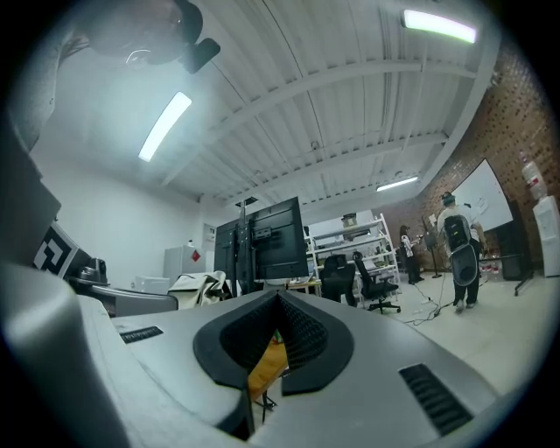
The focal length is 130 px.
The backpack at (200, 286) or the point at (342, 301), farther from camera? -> the point at (342, 301)
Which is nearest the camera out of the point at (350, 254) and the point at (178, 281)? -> the point at (178, 281)
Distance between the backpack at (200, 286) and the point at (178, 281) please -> 0.22 m
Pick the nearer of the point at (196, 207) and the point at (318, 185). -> the point at (196, 207)
